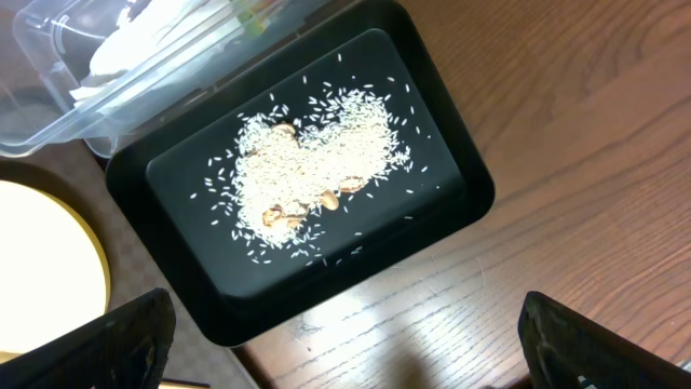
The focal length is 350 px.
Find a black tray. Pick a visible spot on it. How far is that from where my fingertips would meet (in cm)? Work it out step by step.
Where the fingertips would meet: at (341, 321), depth ≈ 9.5 cm
Black tray: at (241, 295), depth ≈ 33.2 cm
Forward = object depth - fingertip depth = 33.2 - 9.5 = 23.7 cm
Right of the fingertips ≈ -9.6 cm
Down from the fingertips ≈ 6.2 cm
Distance = √(forward² + right² + down²) = √(23.7² + (-9.6)² + 6.2²) = 26.3 cm
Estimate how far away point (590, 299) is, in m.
0.33
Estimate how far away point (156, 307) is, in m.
0.09
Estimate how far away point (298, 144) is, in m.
0.31
